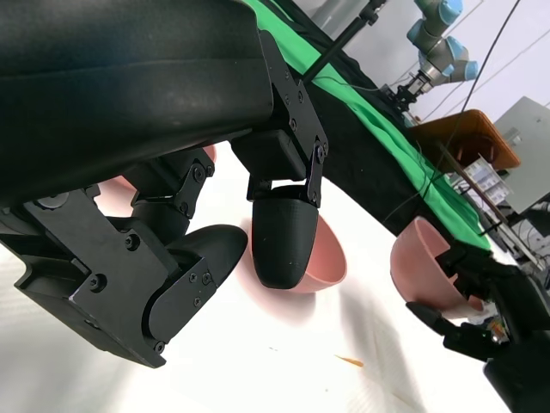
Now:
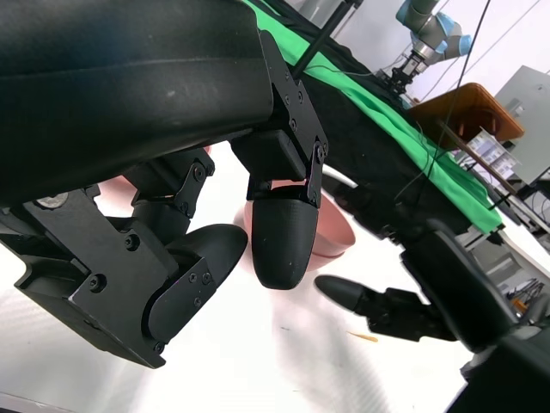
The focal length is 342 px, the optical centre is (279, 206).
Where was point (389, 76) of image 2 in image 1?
[394, 92]
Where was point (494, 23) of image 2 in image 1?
[500, 52]
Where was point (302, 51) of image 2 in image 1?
[312, 60]
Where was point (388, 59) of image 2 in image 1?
[394, 76]
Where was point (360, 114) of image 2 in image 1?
[363, 129]
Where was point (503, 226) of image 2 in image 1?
[491, 253]
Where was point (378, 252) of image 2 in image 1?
[369, 270]
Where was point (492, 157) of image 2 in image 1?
[487, 184]
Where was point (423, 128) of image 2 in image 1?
[422, 148]
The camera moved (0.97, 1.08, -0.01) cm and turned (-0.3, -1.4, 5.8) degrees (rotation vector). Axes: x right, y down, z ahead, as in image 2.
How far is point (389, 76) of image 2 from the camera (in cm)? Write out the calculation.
Same point in image 1: (394, 92)
Lens distortion: small
Corrected for the turn = (394, 92) rotated by (0.3, 1.4, -5.8) degrees = (391, 77)
Disparity in x = 391 - 389 = 2 px, too small to triangulate
Depth ~ 134.4 cm
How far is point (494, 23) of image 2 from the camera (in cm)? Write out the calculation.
Same point in image 1: (500, 52)
Lens distortion: small
Corrected for the turn = (500, 52) rotated by (0.3, 1.4, -5.8) degrees = (495, 25)
Disparity in y = 25 - 23 = 2 px, too small to triangulate
Depth ~ 181.8 cm
